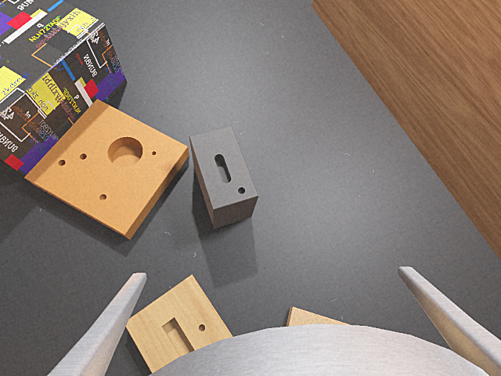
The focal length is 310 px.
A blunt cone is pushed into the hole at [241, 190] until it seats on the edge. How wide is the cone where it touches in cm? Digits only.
0.6
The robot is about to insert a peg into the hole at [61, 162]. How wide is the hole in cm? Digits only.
0.6
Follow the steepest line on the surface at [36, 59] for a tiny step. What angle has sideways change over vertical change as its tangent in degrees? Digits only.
90
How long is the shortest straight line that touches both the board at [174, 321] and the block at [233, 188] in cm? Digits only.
4.6
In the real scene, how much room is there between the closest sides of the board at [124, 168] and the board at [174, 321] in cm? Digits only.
6.1
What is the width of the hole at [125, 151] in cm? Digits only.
3.2
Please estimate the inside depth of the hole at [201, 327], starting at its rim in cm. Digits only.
0.5
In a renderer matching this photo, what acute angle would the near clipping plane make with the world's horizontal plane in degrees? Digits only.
23
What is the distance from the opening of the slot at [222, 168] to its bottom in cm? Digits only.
0.8
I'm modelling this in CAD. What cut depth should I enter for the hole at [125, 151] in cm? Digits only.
1.5
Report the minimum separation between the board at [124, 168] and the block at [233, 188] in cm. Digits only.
1.0
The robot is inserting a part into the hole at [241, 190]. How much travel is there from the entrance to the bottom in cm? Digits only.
0.5
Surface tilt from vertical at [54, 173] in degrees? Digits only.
90
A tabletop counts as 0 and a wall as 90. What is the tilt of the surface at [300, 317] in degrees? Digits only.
0
